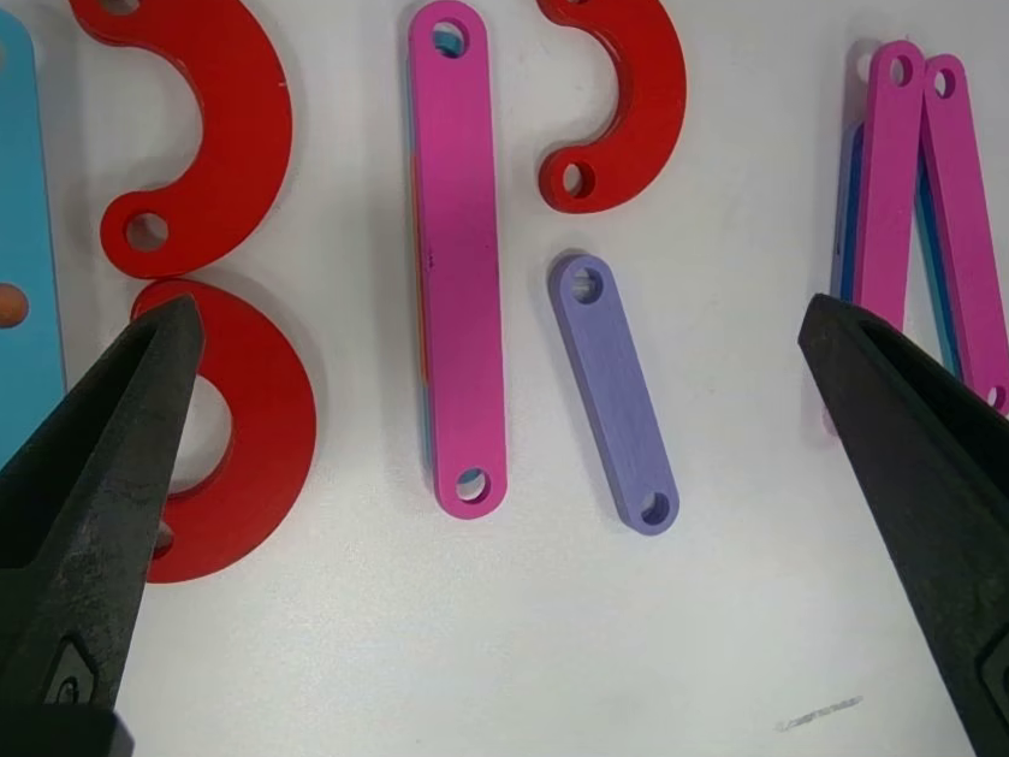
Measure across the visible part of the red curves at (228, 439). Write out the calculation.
Actual size ~ 6.5 cm
Edge pixels: (220, 289), (236, 561)
Size in the image = sqrt((236 - 220)**2 + (561 - 289)**2) = 272 px
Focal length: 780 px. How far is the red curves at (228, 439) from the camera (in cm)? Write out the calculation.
Distance from the camera = focal length * actual size / size in the image = 780 * 6.5 / 272 = 18.6 cm
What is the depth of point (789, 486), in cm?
25.8
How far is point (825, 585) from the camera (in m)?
0.269
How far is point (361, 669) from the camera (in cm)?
21.0
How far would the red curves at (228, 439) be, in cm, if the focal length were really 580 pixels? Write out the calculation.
Distance from the camera = focal length * actual size / size in the image = 580 * 6.5 / 272 = 13.9 cm
